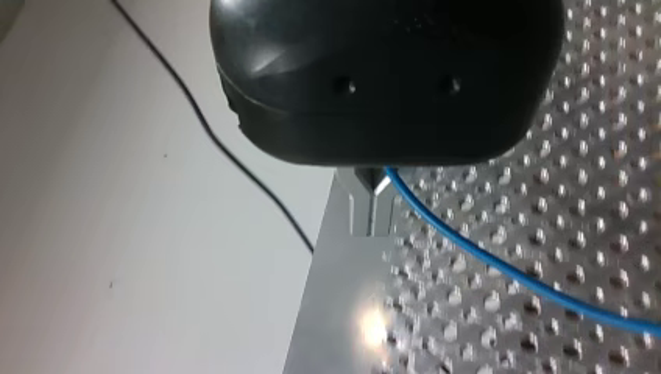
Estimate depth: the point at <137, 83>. Somewhere near 48.5 in.
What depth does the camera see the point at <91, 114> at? Approximately 48.8 in.
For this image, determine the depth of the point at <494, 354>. Close to 9.8 in.
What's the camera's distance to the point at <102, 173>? 44.6 in from the camera.
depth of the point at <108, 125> The camera is 47.1 in from the point at <108, 125>.
